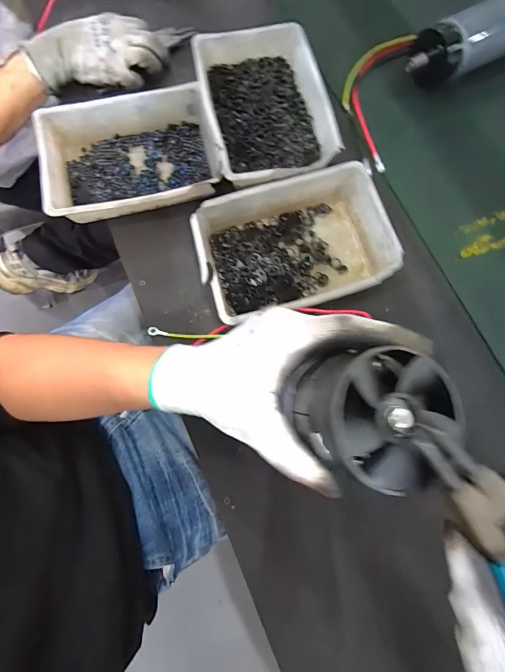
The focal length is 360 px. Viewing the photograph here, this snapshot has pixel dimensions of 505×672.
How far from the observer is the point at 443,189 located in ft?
1.90

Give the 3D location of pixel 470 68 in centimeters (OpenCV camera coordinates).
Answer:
(29.2, -36.6, 49.7)

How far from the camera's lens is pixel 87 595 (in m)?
0.32

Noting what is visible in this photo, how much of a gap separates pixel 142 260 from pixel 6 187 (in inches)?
15.72

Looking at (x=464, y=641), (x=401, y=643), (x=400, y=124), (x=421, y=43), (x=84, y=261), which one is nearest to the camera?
(x=464, y=641)

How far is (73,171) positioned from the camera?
43.5 cm

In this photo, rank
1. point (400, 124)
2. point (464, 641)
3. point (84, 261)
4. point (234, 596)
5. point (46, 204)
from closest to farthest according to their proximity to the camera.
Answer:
point (464, 641) → point (46, 204) → point (400, 124) → point (84, 261) → point (234, 596)

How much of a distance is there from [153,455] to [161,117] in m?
0.45

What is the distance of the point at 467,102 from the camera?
521mm

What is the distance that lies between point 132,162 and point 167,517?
0.46m

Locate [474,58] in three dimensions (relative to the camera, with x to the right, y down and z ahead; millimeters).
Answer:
(294, -376, 491)

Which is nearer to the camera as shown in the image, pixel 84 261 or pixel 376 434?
pixel 376 434

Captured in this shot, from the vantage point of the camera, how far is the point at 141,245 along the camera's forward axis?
1.422ft

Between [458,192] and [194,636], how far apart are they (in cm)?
130.4

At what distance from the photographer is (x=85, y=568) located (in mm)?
332

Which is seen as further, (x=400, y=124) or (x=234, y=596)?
(x=234, y=596)

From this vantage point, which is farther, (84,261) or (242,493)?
(84,261)

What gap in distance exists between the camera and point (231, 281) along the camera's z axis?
1.383 feet

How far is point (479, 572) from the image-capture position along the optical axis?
0.557ft

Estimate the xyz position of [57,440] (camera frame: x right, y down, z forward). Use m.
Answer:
(-0.203, 0.105, 0.367)

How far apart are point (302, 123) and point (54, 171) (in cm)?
31.5

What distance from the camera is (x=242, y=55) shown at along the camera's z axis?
0.46 meters

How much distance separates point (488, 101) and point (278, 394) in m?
0.57
